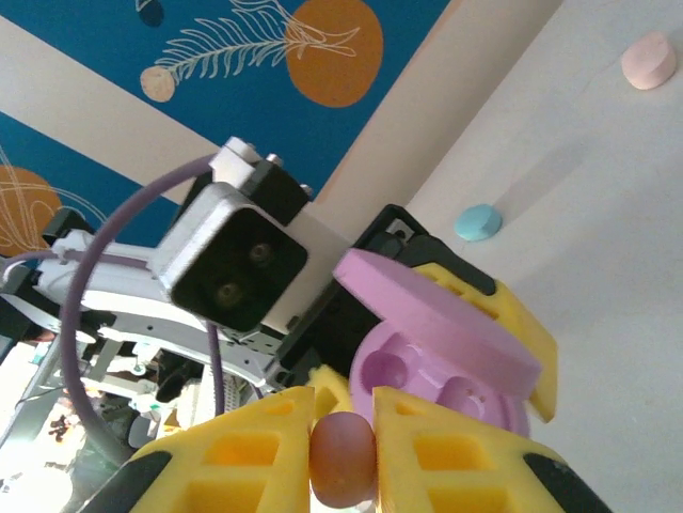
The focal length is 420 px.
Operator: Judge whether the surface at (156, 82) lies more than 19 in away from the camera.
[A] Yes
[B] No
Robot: [A]
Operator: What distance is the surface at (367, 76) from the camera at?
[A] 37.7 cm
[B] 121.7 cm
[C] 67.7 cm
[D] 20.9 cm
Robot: [C]
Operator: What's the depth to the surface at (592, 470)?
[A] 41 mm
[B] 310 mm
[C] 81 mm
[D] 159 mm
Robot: [B]
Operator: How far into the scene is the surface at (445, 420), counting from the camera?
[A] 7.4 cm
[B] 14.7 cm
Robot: [A]
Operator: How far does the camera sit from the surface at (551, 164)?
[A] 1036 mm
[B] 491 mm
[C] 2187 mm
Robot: [B]
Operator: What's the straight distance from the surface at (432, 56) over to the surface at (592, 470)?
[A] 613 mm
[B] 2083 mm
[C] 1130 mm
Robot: [A]
